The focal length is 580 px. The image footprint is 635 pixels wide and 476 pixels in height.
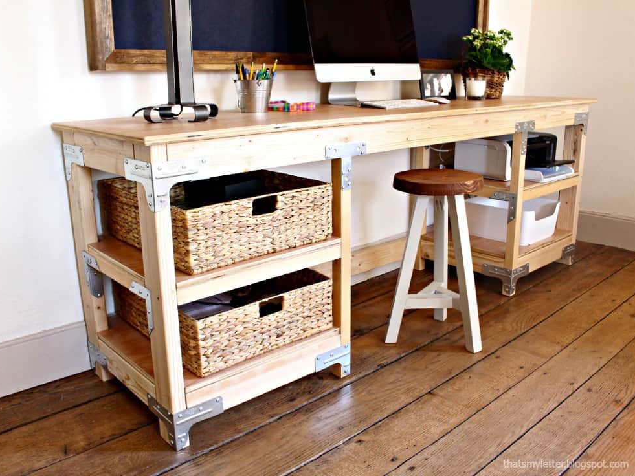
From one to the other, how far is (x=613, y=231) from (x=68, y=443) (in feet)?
9.79

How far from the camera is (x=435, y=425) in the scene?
163cm

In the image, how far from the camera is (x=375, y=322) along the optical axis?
90.2 inches

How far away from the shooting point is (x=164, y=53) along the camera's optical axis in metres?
1.87

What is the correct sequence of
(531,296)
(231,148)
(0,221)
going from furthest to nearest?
(531,296) > (0,221) > (231,148)

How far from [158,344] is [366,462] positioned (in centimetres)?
61

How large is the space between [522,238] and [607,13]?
144 centimetres

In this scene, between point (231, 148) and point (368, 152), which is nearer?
point (231, 148)

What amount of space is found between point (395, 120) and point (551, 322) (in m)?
1.08

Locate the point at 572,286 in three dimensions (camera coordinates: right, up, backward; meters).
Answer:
(1.17, -0.23, -2.69)

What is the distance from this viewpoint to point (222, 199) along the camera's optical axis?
174 cm

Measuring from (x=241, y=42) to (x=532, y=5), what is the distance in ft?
7.26

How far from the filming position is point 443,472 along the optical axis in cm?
144

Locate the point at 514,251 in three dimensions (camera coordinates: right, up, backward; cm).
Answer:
(87, -6, -256)

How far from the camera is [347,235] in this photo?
70.1 inches

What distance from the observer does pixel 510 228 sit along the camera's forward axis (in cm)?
256

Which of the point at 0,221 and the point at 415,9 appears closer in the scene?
the point at 0,221

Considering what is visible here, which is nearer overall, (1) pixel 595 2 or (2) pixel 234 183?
(2) pixel 234 183

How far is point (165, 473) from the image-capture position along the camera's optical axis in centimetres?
144

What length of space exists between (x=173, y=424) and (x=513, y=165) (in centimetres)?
176

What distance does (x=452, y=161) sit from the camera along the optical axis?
3022mm

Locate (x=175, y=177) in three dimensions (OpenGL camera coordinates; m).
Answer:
(-0.33, 0.14, -1.36)

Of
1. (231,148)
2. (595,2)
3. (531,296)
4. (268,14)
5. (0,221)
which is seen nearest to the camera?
(231,148)
